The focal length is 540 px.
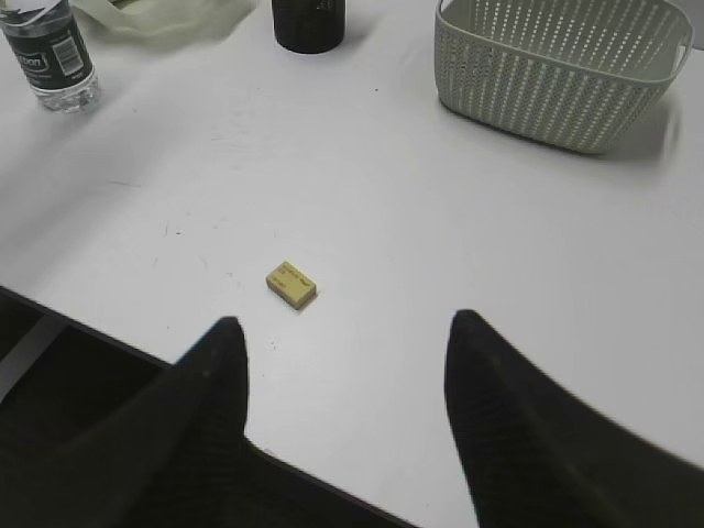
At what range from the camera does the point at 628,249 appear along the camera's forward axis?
1.377 ft

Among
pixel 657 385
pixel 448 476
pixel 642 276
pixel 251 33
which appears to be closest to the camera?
pixel 448 476

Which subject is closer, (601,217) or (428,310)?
(428,310)

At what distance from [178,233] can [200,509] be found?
1.178 feet

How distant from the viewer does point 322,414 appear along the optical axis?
0.336 metres

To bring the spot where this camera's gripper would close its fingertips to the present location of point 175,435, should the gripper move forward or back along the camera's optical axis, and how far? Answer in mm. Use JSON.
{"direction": "back", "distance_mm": 46}

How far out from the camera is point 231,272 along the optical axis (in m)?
0.402

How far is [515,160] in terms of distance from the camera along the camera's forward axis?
482 millimetres

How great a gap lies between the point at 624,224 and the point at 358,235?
0.213 metres

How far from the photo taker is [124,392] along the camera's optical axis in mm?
1041

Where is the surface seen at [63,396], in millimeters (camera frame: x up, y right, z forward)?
(-290, -551, 1032)

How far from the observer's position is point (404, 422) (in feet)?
1.094

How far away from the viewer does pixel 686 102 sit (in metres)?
0.535

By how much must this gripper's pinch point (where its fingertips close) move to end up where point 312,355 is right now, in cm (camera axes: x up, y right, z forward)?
(-4.9, -2.6, 23.9)

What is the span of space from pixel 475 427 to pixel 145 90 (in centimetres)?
52.5

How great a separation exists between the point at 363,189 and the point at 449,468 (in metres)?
0.230

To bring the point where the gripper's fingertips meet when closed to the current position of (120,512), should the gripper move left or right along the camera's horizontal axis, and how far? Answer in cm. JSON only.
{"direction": "left", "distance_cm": 2.3}

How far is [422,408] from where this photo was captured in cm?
33.9

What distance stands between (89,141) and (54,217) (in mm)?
90

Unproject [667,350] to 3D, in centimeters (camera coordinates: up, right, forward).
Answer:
(-7.2, 21.0, 36.6)

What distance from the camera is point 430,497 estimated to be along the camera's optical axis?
0.308 metres

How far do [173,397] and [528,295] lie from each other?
344 mm

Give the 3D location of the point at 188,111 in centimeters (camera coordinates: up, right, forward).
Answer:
(12.6, -15.8, 51.7)

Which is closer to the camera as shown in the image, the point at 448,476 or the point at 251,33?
the point at 448,476

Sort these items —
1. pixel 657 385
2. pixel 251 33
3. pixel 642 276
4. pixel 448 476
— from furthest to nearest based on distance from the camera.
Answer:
pixel 251 33 > pixel 642 276 > pixel 657 385 > pixel 448 476

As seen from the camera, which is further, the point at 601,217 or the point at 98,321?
the point at 601,217

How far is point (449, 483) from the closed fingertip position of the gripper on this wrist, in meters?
0.229
